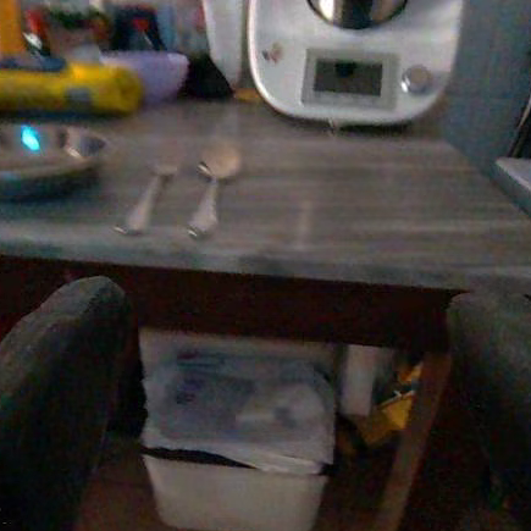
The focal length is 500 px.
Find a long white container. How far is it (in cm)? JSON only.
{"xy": [202, 497], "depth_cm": 88.3}
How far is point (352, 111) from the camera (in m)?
0.664
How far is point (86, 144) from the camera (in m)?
0.486
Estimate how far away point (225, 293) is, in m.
0.375
